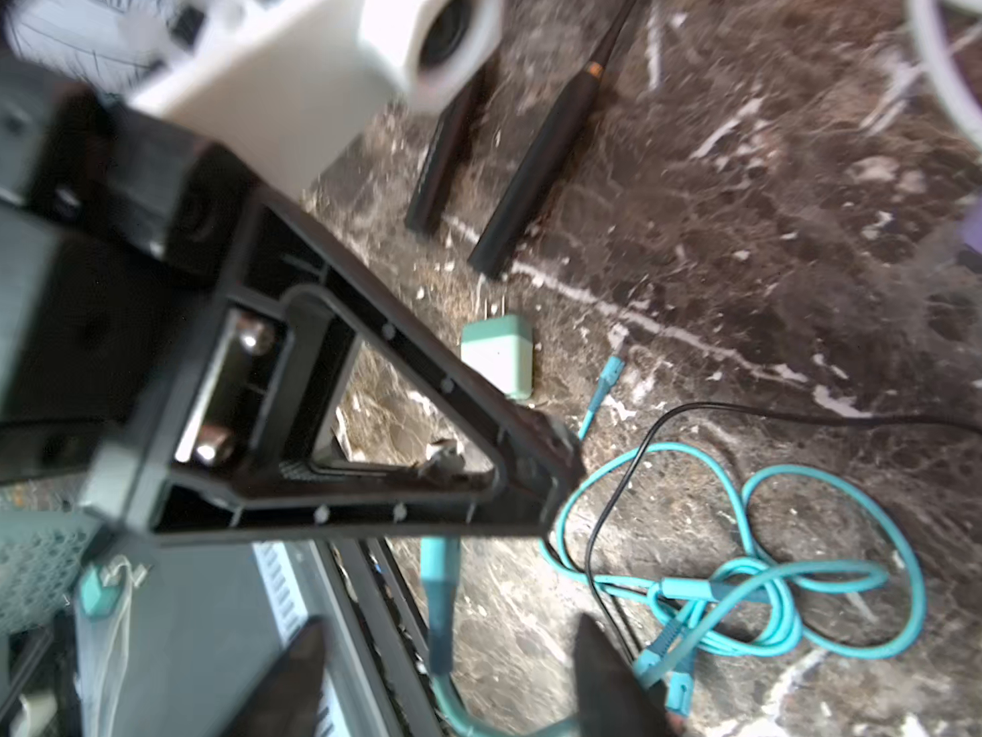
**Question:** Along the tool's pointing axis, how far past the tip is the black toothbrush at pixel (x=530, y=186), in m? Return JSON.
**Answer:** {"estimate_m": 0.248}

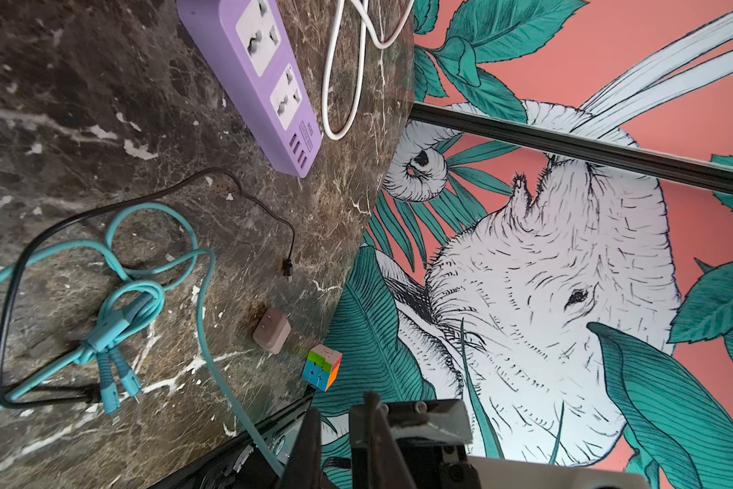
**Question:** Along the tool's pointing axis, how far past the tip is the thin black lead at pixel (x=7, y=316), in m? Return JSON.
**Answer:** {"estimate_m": 0.043}

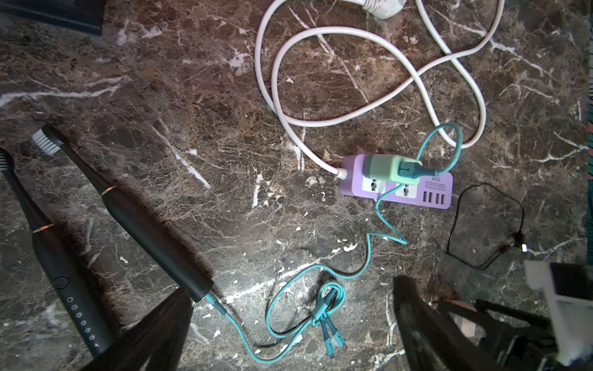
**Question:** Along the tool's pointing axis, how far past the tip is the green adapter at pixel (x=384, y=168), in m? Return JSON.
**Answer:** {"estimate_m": 0.137}

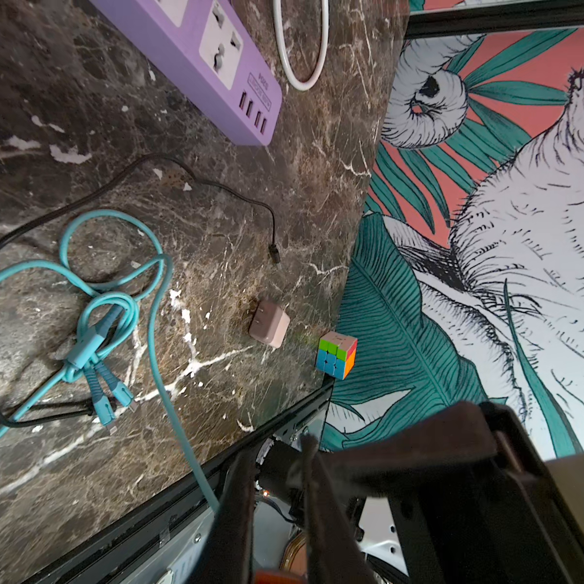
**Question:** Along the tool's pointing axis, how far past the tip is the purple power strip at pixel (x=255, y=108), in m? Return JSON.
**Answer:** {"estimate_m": 0.217}

